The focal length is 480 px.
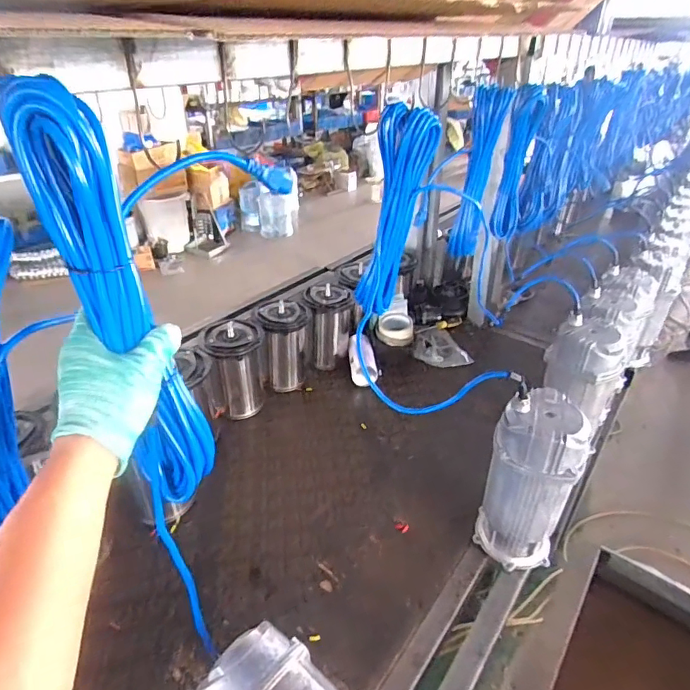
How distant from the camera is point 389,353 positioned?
4.338 ft

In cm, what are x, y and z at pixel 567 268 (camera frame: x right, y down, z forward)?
(60.1, -20.6, 129.3)

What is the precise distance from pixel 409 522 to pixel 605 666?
0.438 metres

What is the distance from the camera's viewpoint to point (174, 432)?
0.446 metres

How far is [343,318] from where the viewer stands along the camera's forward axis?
4.235 ft

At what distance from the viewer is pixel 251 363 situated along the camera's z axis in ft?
3.647

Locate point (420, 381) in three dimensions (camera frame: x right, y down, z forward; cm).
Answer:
(20.2, 9.9, 128.1)

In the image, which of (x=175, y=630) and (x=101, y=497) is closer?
(x=101, y=497)

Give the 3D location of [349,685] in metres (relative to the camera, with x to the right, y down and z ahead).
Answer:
(0.007, 0.477, 0.669)

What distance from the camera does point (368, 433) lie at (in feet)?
3.612

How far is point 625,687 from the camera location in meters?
0.853

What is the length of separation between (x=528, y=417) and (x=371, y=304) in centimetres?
35.0

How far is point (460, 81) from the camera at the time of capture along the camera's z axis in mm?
1267

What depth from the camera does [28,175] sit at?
324 mm

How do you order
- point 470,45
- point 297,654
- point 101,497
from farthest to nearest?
point 470,45 → point 297,654 → point 101,497

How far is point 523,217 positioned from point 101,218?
126.3 centimetres

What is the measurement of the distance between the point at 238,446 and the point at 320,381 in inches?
11.77

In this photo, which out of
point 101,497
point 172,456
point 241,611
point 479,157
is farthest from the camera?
point 479,157

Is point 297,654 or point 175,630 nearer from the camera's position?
point 297,654

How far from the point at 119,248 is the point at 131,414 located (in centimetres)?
12.8

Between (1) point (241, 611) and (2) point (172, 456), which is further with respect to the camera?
(1) point (241, 611)

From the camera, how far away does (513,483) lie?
741 mm

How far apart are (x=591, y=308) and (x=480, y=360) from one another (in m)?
0.525
